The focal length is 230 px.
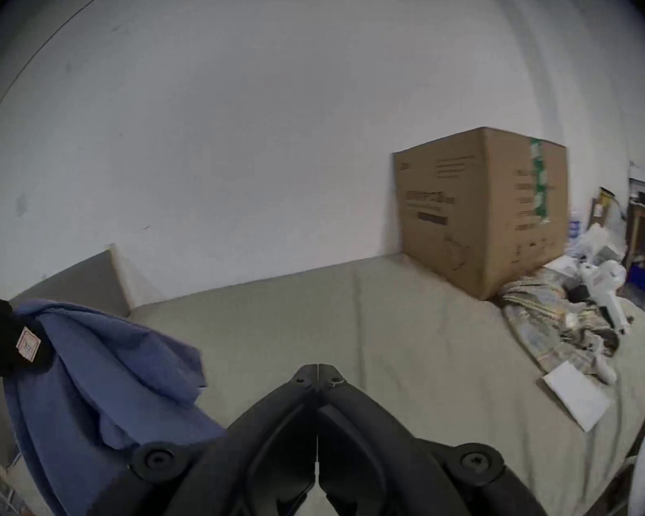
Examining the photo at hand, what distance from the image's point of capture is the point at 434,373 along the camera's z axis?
0.38m

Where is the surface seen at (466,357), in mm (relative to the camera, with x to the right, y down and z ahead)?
(307, 206, 397)

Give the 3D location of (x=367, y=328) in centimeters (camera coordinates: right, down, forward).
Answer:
(11.8, 18.3, 57.4)

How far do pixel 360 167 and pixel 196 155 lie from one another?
759mm

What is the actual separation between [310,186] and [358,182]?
221mm

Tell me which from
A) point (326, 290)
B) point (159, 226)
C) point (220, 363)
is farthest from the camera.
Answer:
point (159, 226)

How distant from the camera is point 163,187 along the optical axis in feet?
2.98

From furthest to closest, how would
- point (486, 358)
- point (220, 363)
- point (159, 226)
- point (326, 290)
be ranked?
point (159, 226) > point (326, 290) > point (220, 363) > point (486, 358)

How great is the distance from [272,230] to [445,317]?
799mm

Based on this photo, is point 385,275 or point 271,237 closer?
point 385,275

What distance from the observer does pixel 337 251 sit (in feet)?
3.63

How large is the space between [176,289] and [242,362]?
2.589ft

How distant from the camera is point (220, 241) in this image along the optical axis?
1.02 meters

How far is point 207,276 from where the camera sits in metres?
1.05

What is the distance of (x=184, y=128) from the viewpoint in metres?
0.85

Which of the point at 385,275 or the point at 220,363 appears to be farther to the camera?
the point at 385,275

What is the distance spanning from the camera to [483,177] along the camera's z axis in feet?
1.64

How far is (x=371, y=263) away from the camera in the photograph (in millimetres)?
1055

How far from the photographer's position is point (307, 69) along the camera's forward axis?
2.764ft

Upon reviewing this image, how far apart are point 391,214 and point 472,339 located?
30.12 inches

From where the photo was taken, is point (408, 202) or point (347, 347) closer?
point (347, 347)

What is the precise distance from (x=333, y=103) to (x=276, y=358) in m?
1.04

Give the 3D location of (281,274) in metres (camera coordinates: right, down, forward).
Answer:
(-0.200, 0.077, 1.099)
